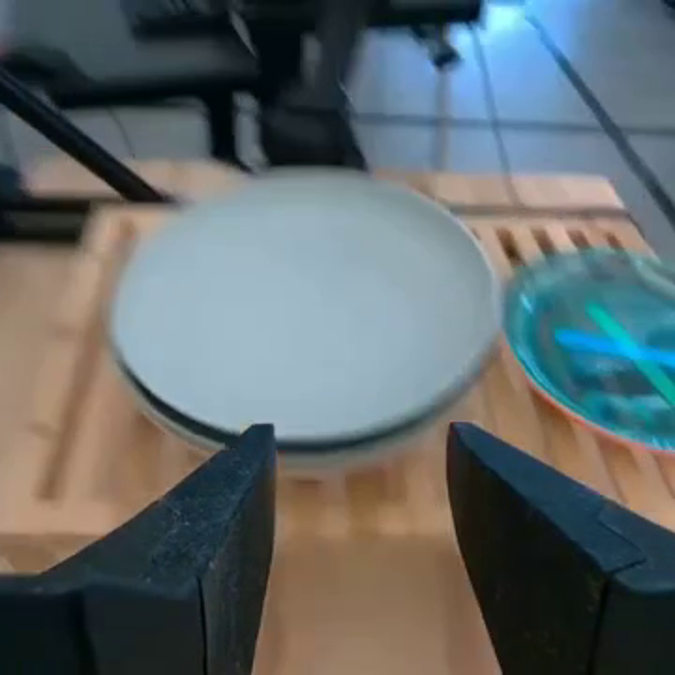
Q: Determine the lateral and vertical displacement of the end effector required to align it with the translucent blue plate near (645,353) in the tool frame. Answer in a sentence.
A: It's 18.6 cm right and 7.5 cm down in the gripper's frame.
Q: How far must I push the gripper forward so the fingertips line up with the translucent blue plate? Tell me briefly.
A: 23.3 cm from the fingertips.
